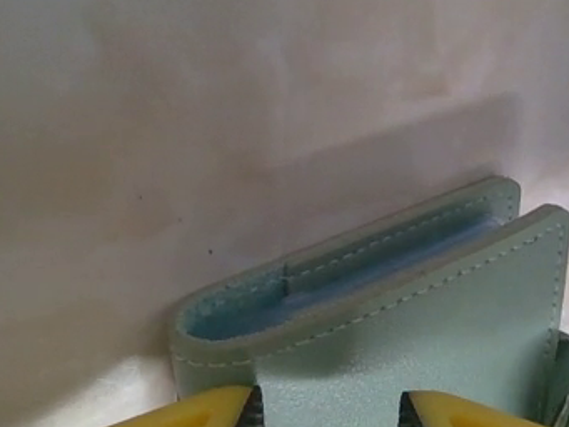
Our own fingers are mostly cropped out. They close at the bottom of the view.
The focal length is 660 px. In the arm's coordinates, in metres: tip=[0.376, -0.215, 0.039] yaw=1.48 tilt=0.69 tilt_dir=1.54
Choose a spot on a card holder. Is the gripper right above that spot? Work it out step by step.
Card holder: pixel (387, 309)
Spot straight below the gripper: (313, 403)
Gap right in the image ≈ 0.013 m
Gap up in the image ≈ 0.012 m
Image right, in the arm's axes = (cos(yaw), sin(yaw)) = (cos(1.48), sin(1.48)) = (0.091, 0.996)
Image up, in the arm's axes = (-sin(yaw), cos(yaw)) = (-0.996, 0.091)
Move = gap right * image right + gap up * image up = 0.013 * (0.091, 0.996) + 0.012 * (-0.996, 0.091) = (-0.011, 0.014) m
Goal = tip + move = (0.376, -0.215) + (-0.011, 0.014) = (0.365, -0.201) m
Length of the move = sqrt((-0.011)^2 + 0.014^2) = 0.018 m
Lined up (within 0.02 m)? 0.018 < 0.02, so yes
